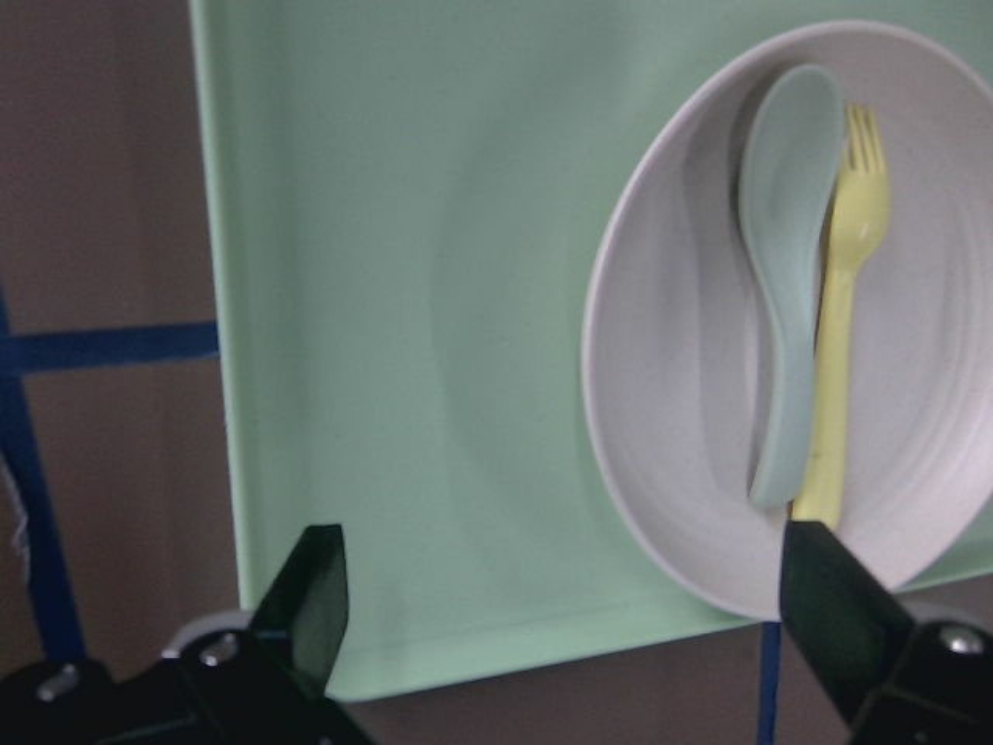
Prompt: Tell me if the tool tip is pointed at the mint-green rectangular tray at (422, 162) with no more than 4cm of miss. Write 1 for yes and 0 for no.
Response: 0

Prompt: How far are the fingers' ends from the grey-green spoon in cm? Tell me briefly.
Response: My estimate: 16.7cm.

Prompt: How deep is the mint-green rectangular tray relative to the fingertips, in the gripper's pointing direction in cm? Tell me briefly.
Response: Approx. 6.0cm.

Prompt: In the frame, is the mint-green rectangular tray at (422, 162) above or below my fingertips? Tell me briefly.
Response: The mint-green rectangular tray at (422, 162) appears above the fingertips in the frame.

